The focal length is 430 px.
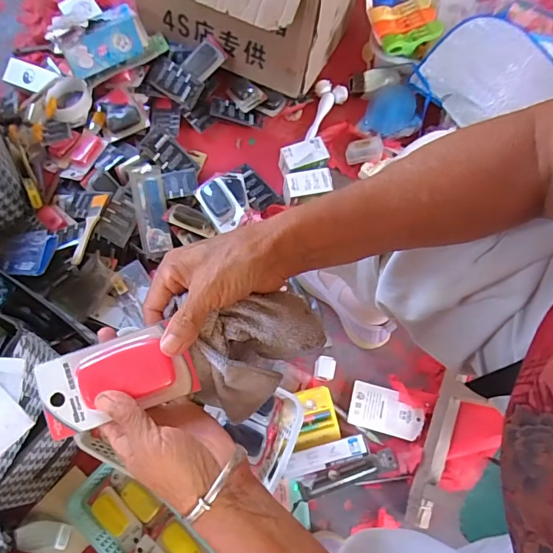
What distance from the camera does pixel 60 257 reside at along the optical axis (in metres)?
0.708

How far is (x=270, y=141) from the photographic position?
91.9 centimetres

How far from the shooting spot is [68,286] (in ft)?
2.292

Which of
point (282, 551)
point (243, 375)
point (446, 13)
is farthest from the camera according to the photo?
point (446, 13)

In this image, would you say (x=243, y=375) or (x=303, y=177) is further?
(x=303, y=177)

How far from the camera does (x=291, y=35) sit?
0.815 m

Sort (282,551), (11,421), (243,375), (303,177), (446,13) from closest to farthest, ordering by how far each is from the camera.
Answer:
(282,551) → (243,375) → (11,421) → (303,177) → (446,13)

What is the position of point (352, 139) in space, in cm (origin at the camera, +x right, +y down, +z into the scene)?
(14.0, -26.2, 90.3)

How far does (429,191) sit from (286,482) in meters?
0.552

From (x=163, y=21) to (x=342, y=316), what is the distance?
68.3 cm

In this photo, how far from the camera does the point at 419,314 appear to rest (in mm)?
404

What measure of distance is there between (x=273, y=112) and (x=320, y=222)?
67.4cm

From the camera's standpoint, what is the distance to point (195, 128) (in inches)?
35.47

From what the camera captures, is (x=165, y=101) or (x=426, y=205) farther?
(x=165, y=101)

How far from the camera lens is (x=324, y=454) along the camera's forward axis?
0.684 meters

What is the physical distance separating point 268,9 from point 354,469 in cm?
73.7

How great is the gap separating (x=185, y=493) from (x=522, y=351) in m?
0.306

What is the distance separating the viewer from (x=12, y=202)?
2.394ft

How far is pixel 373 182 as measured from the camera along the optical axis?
31.8 cm

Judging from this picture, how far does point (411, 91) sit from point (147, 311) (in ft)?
2.529

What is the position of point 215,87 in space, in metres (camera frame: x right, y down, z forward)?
(-0.133, -0.382, 0.920)

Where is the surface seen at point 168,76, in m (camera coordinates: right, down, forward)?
(-0.219, -0.390, 0.874)

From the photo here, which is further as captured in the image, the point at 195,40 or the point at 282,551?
the point at 195,40
